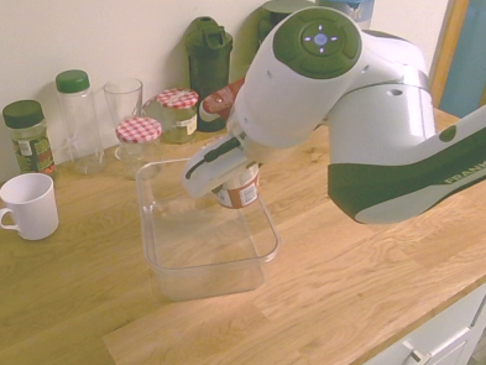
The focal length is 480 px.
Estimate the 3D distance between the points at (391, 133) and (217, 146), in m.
0.19
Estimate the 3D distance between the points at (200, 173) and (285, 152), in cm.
9.5
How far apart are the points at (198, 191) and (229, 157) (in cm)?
5.6
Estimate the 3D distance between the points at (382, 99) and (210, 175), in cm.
19.5
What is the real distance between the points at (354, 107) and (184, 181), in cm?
22.0
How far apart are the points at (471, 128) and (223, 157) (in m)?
0.26
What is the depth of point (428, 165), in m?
0.38
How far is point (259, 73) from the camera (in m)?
0.43
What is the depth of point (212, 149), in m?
0.55
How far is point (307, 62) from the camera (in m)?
0.39
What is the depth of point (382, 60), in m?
0.41
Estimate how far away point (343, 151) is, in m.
0.44
